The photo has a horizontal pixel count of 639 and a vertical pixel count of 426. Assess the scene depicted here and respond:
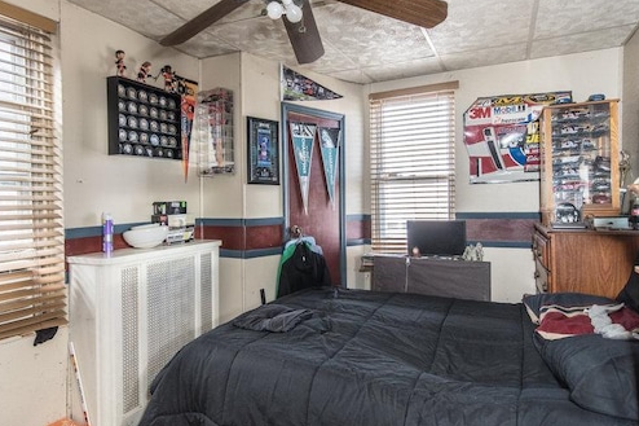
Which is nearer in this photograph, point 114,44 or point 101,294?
point 101,294

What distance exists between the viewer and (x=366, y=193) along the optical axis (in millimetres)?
4350

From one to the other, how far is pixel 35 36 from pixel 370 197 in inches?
122

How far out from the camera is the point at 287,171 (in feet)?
11.7

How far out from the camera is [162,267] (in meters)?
2.53

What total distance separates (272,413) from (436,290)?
213cm

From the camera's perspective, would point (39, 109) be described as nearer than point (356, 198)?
Yes

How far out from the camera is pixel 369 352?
6.01 feet

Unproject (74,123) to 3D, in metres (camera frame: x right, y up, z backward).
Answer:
(-1.46, 0.53, -2.39)

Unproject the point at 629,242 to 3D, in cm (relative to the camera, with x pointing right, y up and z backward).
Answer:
(190, -18, -253)

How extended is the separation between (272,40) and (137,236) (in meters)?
1.69

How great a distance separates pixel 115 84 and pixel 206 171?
977 millimetres

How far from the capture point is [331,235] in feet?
13.4

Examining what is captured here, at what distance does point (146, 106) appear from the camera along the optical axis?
9.06ft

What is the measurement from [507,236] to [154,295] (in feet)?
9.78

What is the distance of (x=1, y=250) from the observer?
80.1 inches

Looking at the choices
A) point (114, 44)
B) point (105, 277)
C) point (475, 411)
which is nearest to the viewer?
point (475, 411)

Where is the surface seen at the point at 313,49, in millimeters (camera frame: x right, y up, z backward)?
(-33, 913, -2270)

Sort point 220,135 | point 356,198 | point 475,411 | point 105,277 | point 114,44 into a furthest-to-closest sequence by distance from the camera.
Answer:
point 356,198 → point 220,135 → point 114,44 → point 105,277 → point 475,411

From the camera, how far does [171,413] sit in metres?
1.93

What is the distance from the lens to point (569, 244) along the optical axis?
2.62 m

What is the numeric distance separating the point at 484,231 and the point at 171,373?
2948 millimetres

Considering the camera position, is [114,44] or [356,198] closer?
[114,44]
